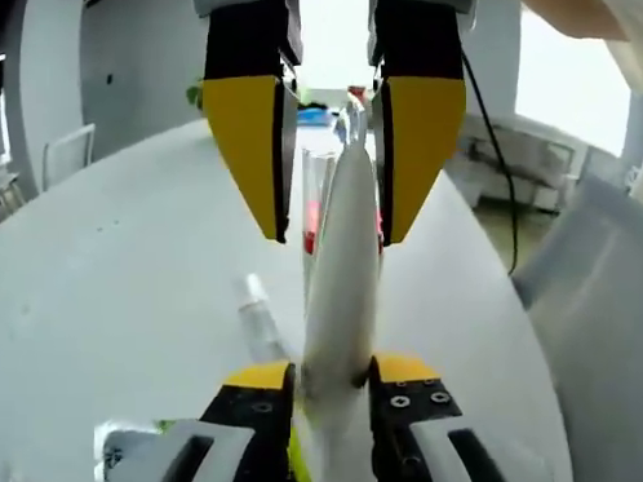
shallower of the squeeze tube at pixel (338, 260) and the round white table at pixel (102, 296): squeeze tube
true distance the surface at (293, 35) to the round white table at pixel (102, 296) (mm): 325
farther target (the surface at (105, 146), the surface at (328, 18)): surface at (105, 146)
